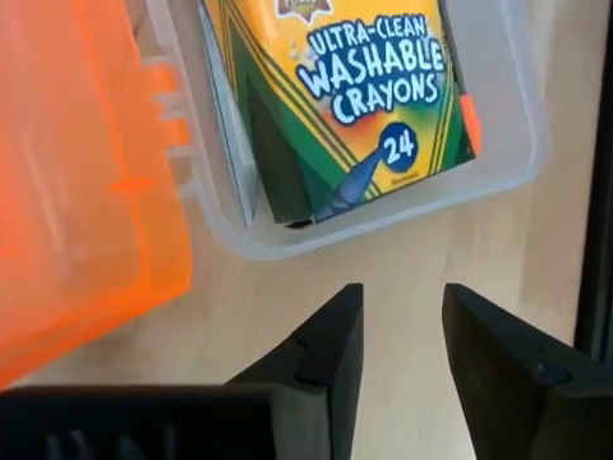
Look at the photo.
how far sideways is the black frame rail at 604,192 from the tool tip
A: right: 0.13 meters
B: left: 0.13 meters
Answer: A
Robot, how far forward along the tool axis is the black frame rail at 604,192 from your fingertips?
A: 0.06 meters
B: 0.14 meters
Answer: B
